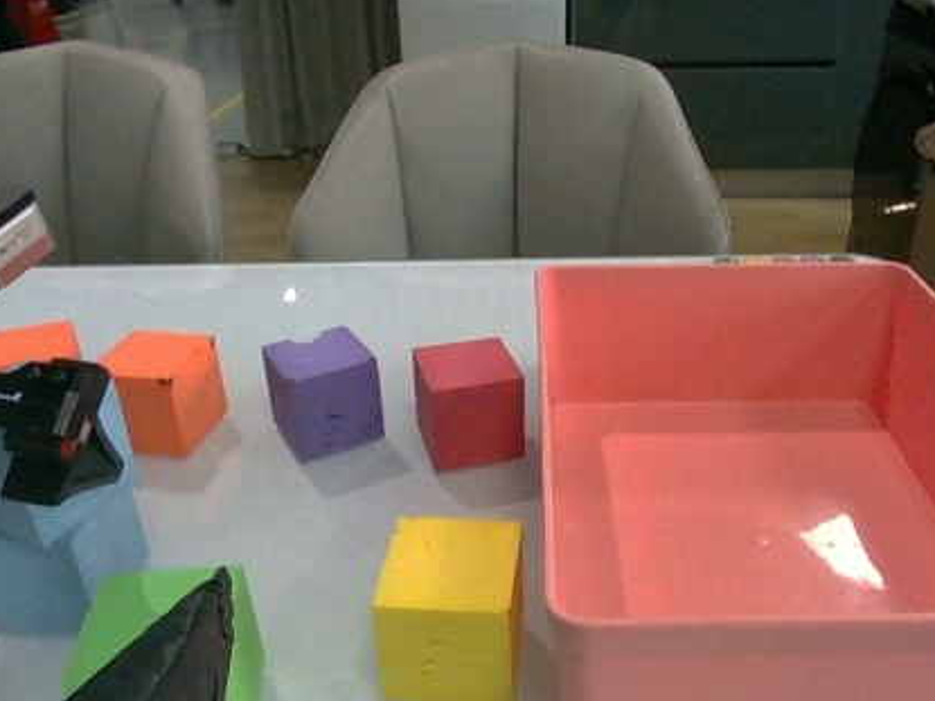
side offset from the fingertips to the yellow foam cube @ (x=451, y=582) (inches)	1.1 to the left
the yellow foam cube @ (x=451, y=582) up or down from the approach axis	down
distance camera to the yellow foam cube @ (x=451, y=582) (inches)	15.4
